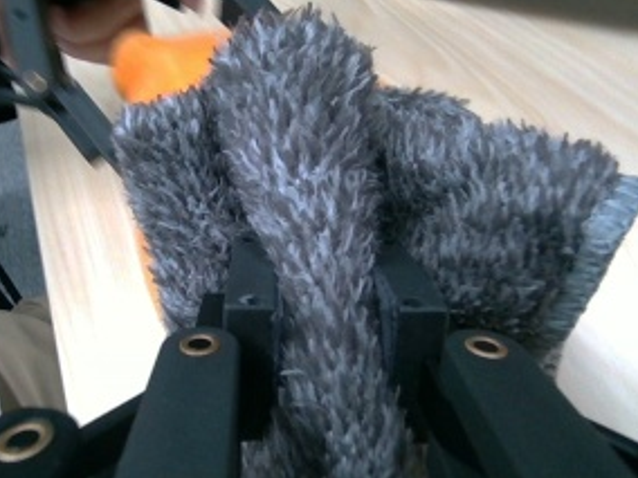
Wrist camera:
I'd like to know which is nearer the camera: the spot at column 30, row 243 or the cloth at column 351, row 207.
[A] the cloth at column 351, row 207
[B] the spot at column 30, row 243
Answer:
A
How much farther off is the spot at column 30, row 339 than the spot at column 418, row 272?
[A] 24.5 cm
[B] 48.9 cm
[C] 12.3 cm
[D] 6.2 cm
Answer:
A
Checking: how far is the spot at column 369, row 81 from my camera right now?
[A] 2.2 cm
[B] 8.9 cm
[C] 4.4 cm
[D] 18.1 cm
Answer:
B
Next: depth of the spot at column 81, row 268 minus depth of the spot at column 171, row 205.
[A] 6.4 cm
[B] 16.0 cm
[C] 10.1 cm
[D] 25.3 cm
Answer:
B
Depth of the spot at column 470, row 470 from the viewer?
[A] 10.5 cm
[B] 2.3 cm
[C] 3.8 cm
[D] 6.4 cm
Answer:
D
